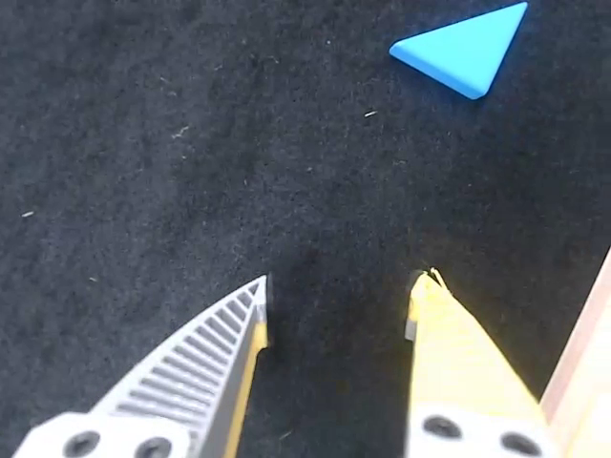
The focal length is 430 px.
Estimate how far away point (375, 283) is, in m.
0.141
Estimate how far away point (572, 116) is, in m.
0.148
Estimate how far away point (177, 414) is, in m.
0.078
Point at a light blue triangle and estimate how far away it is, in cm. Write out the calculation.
Position in the image: (463, 52)
Edges: (456, 23), (480, 97)
Size in the image = √((480 - 456)² + (97 - 23)²) = 78 px
Physical size ≈ 2.4 cm
Depth = focal length · physical size / size in the image = 430 · 2.4 / 78 = 13.2 cm
